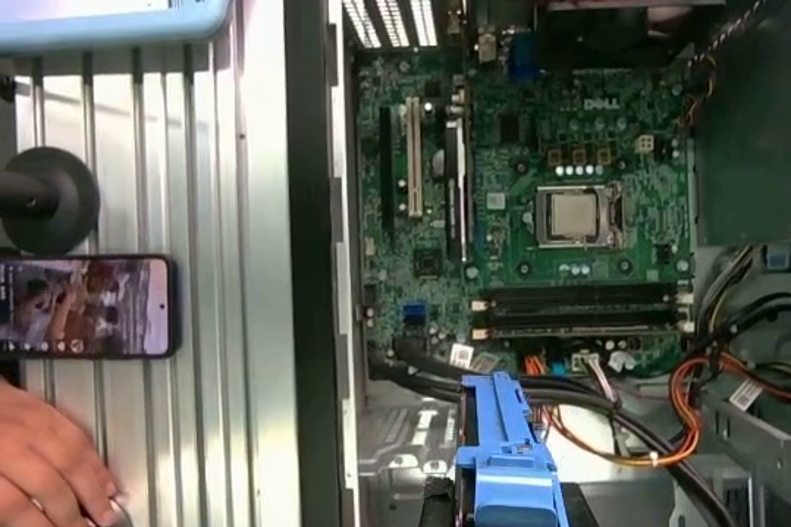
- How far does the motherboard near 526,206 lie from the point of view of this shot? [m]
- 0.430 meters
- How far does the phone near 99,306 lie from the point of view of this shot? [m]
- 0.438 meters
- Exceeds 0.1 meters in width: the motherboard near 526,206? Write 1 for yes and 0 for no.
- 1
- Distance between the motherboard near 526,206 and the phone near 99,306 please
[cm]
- 33.3 centimeters
